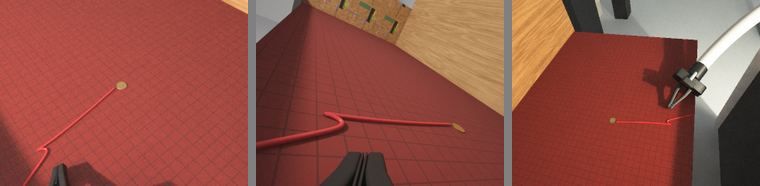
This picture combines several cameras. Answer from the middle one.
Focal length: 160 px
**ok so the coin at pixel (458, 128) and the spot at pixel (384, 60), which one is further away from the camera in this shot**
The spot at pixel (384, 60), it's more distant.

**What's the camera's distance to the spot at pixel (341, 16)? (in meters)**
1.266 m or so.

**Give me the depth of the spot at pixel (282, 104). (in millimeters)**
Somewhere near 145 mm.

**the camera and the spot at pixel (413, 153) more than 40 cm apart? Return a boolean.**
false

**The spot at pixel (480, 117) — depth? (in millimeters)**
448 mm from the camera.

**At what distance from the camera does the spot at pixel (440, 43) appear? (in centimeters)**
Somewhere near 103.4 cm.

